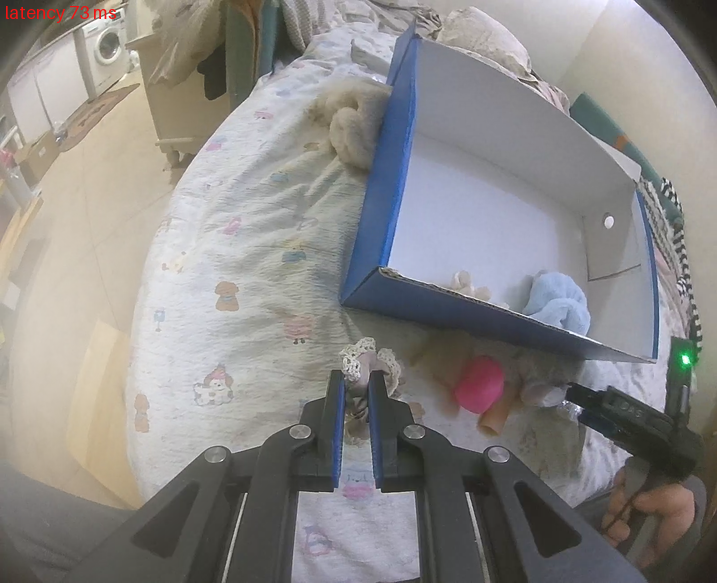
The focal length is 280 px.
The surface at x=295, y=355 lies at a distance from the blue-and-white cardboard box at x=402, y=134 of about 6 inches.
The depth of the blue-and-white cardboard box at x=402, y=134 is 5 inches.
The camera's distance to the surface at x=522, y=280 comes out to 10 inches.
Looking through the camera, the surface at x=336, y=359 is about 8 inches away.
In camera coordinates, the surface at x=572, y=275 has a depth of 11 inches.
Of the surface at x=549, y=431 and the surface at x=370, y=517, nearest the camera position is the surface at x=370, y=517.
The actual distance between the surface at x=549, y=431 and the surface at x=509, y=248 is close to 8 inches.
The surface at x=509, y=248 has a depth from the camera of 10 inches.
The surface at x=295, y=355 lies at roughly 8 inches from the camera.
